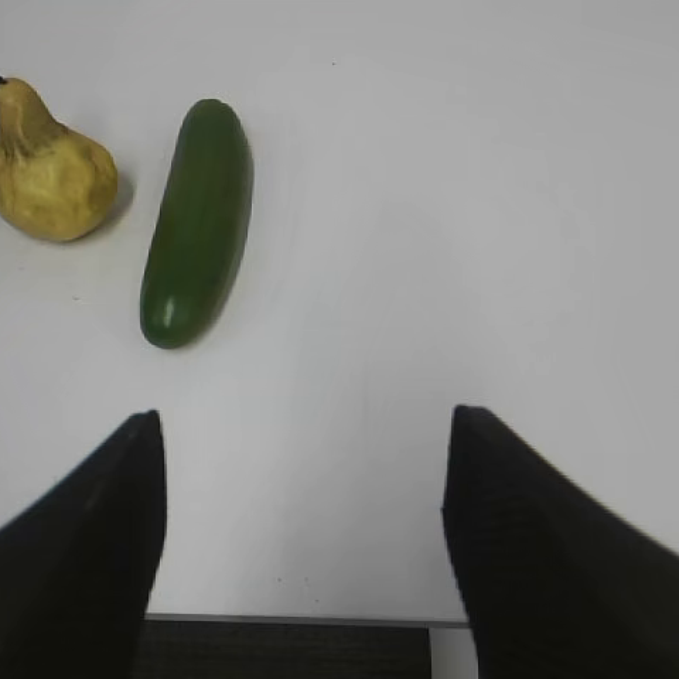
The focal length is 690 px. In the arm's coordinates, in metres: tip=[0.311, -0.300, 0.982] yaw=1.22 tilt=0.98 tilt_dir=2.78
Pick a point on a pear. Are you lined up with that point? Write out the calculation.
Pear: pixel (50, 176)
Where the gripper would land, going straight down: (294, 639)
Error right in the picture ≈ -0.133 m
Error up in the picture ≈ 0.226 m
Picture right, in the arm's axes = (cos(yaw), sin(yaw)) = (cos(1.22), sin(1.22)) = (0.344, 0.939)
Picture up, in the arm's axes = (-sin(yaw), cos(yaw)) = (-0.939, 0.344)
Move = error right × picture right + error up × picture up = -0.133 × (0.344, 0.939) + 0.226 × (-0.939, 0.344) = (-0.258, -0.047) m
Goal = tip + move = (0.311, -0.300) + (-0.258, -0.047) = (0.053, -0.347) m
Length of the move = √((-0.258)² + (-0.047)²) = 0.262 m
Lined up (within 0.02 m)? 0.262 ≥ 0.02, so no
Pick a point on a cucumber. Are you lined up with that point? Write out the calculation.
Cucumber: pixel (204, 212)
Where the gripper would land, going straight down: (294, 639)
Error right in the picture ≈ -0.050 m
Error up in the picture ≈ 0.213 m
Picture right, in the arm's axes = (cos(yaw), sin(yaw)) = (cos(1.22), sin(1.22)) = (0.344, 0.939)
Picture up, in the arm's axes = (-sin(yaw), cos(yaw)) = (-0.939, 0.344)
Move = error right × picture right + error up × picture up = -0.050 × (0.344, 0.939) + 0.213 × (-0.939, 0.344) = (-0.217, 0.026) m
Goal = tip + move = (0.311, -0.300) + (-0.217, 0.026) = (0.094, -0.274) m
Length of the move = √((-0.217)² + 0.026²) = 0.219 m
Lined up (within 0.02 m)? 0.219 ≥ 0.02, so no
